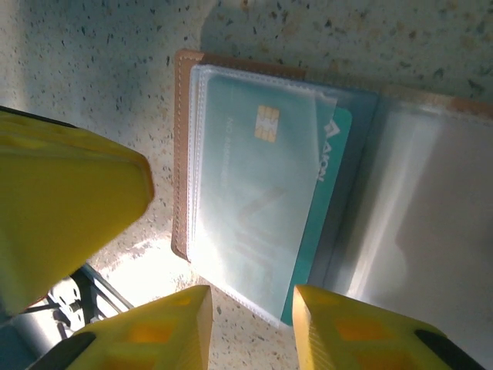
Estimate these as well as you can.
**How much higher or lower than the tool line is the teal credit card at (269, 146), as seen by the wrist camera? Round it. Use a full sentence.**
In the wrist view, the vertical jog that puts the tool tip in line with the teal credit card at (269, 146) is 4 cm up.

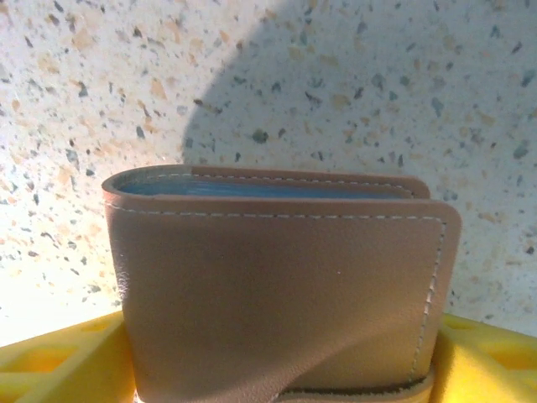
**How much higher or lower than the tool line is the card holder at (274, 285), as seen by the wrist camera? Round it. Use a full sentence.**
In the wrist view, the vertical jog that puts the tool tip in line with the card holder is 3 cm up.

